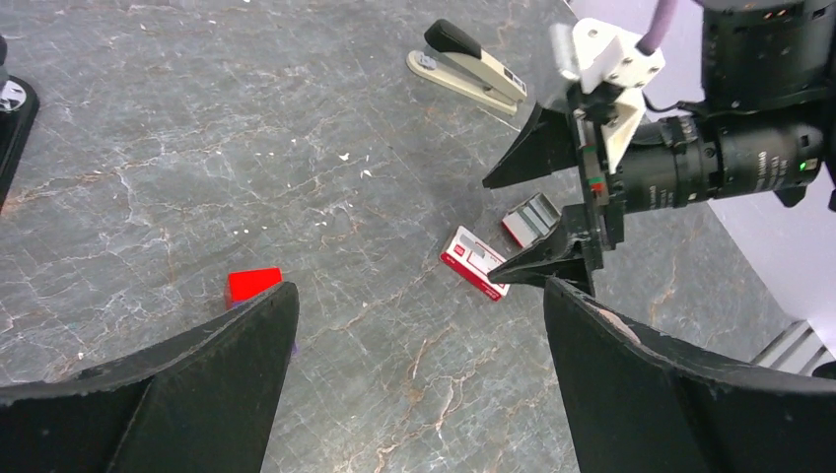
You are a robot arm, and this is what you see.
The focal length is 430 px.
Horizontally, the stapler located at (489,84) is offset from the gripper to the right.
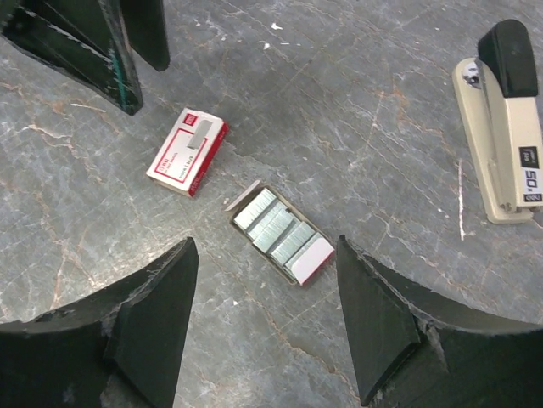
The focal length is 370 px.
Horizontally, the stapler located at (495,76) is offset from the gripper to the right.
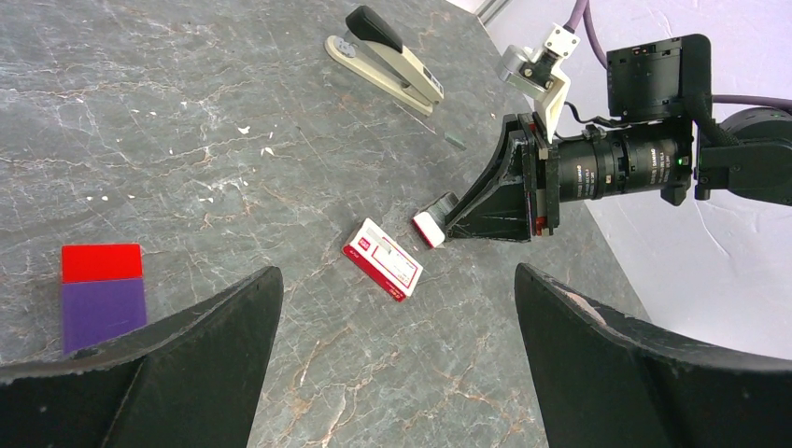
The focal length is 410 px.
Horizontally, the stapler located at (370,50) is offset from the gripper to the left.
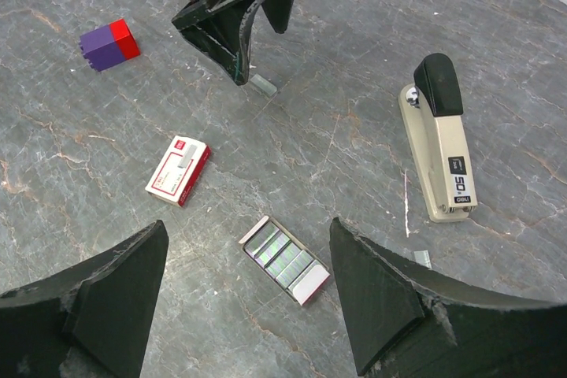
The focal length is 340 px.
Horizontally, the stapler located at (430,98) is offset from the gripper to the right.
